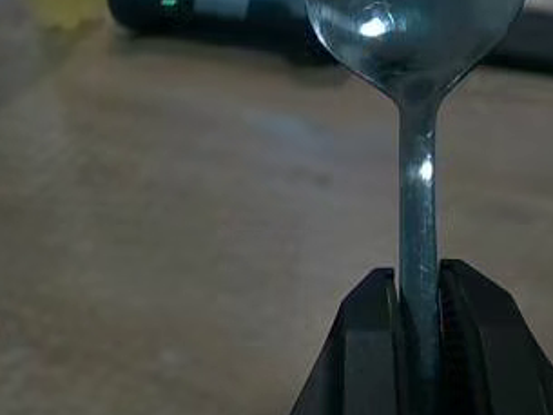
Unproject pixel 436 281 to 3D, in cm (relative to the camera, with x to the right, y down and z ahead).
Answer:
(2.1, 1.0, 9.7)

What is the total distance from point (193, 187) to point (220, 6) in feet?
0.560

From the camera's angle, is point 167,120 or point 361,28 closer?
point 361,28

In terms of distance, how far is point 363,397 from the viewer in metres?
0.075

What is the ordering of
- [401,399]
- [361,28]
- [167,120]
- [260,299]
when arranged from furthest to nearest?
[167,120]
[260,299]
[361,28]
[401,399]

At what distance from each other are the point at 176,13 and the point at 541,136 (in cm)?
25.8

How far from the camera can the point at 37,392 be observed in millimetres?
252

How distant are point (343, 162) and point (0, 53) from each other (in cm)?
29.3

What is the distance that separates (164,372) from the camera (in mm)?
252

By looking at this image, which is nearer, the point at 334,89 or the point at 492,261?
the point at 492,261

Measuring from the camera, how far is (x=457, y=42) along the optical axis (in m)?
0.116

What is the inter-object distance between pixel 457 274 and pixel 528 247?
0.652 feet

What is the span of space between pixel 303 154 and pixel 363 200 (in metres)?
0.050

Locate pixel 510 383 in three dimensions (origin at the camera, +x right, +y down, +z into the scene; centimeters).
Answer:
(2.5, 1.8, 7.6)

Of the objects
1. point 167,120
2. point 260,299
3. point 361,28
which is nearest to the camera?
point 361,28

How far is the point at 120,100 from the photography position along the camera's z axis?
44.0cm

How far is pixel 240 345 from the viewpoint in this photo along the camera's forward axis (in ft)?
0.845

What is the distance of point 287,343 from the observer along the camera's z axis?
25.5 centimetres

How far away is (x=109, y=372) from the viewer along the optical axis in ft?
0.838

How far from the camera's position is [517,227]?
0.963 feet

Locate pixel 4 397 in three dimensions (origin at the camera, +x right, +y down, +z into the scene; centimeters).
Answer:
(-8.9, 6.3, 25.3)

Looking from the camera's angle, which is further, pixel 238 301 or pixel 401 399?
pixel 238 301

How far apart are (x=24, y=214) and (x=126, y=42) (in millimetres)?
202
